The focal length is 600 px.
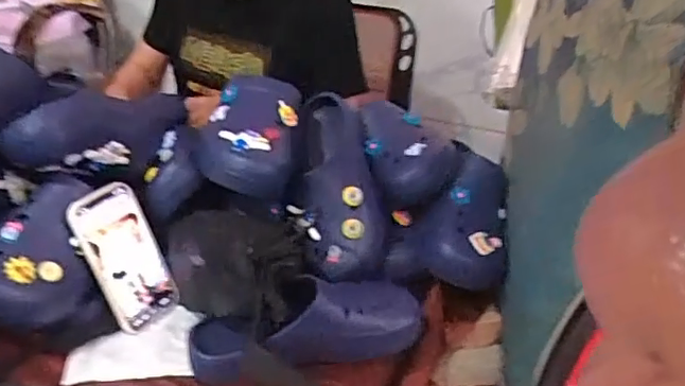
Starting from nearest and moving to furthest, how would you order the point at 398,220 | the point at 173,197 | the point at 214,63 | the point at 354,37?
the point at 173,197 → the point at 398,220 → the point at 214,63 → the point at 354,37

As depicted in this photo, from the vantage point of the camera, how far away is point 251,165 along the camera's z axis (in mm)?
694

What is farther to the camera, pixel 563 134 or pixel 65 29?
pixel 65 29

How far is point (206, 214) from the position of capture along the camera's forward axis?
708 mm

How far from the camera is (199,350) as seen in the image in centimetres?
62.7

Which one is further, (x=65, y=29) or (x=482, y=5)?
(x=65, y=29)

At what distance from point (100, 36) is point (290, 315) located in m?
1.724

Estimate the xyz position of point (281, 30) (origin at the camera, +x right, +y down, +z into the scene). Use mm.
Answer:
(-143, -382, 1401)

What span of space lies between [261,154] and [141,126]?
7.23 inches

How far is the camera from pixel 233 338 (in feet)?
2.094

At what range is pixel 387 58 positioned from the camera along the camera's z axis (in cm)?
164.9

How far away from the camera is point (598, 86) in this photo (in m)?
0.595

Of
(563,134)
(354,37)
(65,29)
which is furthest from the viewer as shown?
(65,29)

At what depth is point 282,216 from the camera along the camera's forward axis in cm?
73.6

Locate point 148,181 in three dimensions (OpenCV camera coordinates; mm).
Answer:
(-243, -14, 750)

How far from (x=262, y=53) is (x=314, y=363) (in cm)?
68.6

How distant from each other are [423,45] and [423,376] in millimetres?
1165

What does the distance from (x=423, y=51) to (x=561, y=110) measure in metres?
1.094

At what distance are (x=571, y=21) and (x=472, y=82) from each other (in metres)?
1.192

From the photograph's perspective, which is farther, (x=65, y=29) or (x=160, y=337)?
(x=65, y=29)

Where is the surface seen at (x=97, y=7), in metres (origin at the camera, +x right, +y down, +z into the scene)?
(-0.858, -0.647, 2.090)

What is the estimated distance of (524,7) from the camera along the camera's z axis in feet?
3.610

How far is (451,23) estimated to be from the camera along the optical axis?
5.383 feet
